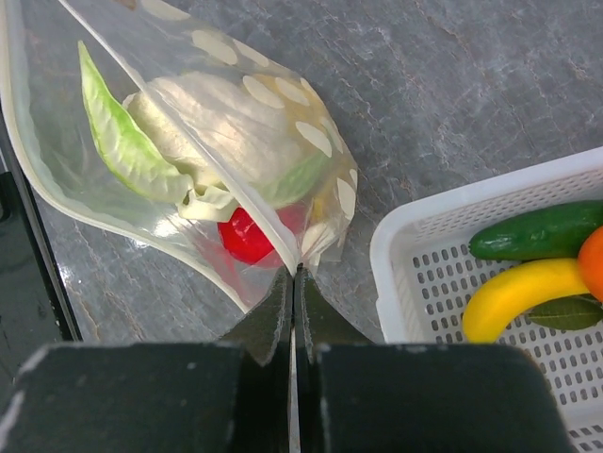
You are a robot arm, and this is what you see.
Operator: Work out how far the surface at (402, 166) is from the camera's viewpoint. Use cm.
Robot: 37.2
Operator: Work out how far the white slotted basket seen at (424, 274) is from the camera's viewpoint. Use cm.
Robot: 35.9
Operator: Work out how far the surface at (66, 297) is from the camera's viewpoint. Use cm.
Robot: 40.3
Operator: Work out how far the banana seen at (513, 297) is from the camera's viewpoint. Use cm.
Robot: 31.7
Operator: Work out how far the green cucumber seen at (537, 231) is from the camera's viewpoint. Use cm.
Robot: 31.7
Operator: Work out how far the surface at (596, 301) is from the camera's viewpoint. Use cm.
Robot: 33.1
